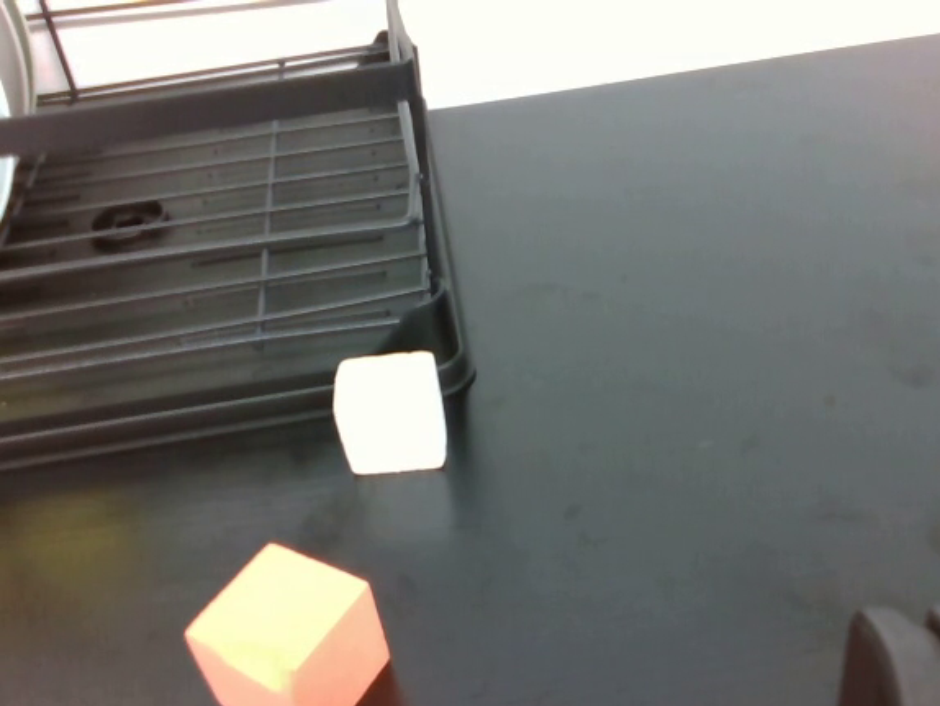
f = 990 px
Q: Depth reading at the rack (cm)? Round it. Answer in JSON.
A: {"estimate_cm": 50}
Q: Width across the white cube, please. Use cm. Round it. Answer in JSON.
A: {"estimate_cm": 4}
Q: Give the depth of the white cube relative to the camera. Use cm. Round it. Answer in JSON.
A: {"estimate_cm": 37}
